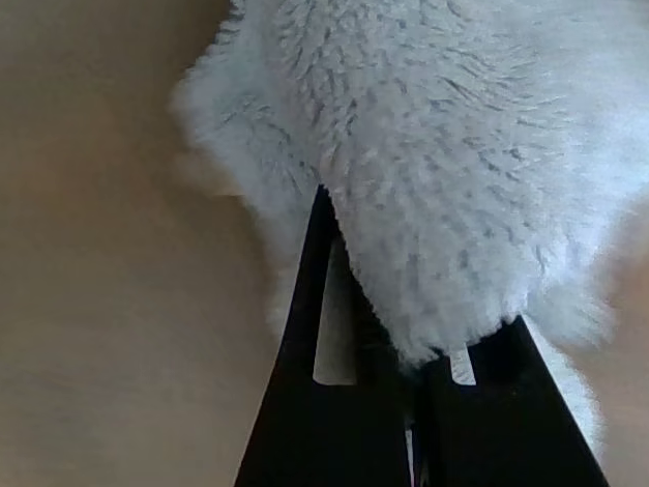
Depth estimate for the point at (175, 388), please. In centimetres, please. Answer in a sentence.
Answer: Along the camera's viewing axis, the point at (175, 388) is 17.9 centimeters out.
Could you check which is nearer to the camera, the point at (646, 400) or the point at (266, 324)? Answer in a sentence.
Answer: The nearer to the camera, of the point at (646, 400) and the point at (266, 324), is the point at (266, 324).
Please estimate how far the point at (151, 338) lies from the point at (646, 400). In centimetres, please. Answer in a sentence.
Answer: The straight-line distance between the point at (151, 338) and the point at (646, 400) is 16.6 centimeters.
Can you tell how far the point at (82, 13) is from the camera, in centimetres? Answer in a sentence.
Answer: Measured from the camera, the point at (82, 13) is 14.8 centimeters away.
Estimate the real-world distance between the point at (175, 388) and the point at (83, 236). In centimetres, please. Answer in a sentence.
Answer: The estimated distance from the point at (83, 236) to the point at (175, 388) is 4.7 centimeters.
